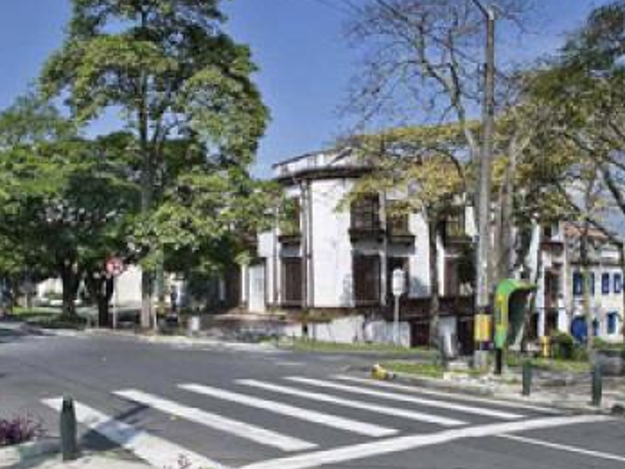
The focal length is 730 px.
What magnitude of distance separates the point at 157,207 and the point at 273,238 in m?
6.35

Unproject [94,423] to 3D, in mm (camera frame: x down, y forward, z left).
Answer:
(2768, 10483, 3198)

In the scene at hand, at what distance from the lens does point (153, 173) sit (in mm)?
33831

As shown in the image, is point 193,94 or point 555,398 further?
point 193,94

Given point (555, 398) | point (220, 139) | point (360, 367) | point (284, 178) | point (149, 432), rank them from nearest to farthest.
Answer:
point (149, 432) → point (555, 398) → point (360, 367) → point (220, 139) → point (284, 178)

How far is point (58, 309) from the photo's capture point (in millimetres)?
61198

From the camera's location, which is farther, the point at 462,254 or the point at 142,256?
the point at 462,254

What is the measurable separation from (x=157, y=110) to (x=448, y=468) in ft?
85.8

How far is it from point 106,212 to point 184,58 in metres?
8.24

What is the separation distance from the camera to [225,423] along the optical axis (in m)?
10.6

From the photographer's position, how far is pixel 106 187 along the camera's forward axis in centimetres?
3435

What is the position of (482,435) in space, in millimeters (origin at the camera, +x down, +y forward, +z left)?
(2792, 9946, -2350)

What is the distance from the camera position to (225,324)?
3499 centimetres

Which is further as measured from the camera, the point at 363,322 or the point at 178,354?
the point at 363,322

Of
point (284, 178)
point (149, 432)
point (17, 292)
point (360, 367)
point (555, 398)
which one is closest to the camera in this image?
point (149, 432)

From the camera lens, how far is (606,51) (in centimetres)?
1309

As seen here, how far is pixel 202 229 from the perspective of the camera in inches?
1143

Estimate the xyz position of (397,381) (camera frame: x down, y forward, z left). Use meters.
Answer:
(3.35, 16.33, -1.93)

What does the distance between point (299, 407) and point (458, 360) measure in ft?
25.4

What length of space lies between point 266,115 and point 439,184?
8677mm

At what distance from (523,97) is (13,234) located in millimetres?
24423

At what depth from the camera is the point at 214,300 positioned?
4148 centimetres

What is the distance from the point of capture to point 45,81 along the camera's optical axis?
107 feet
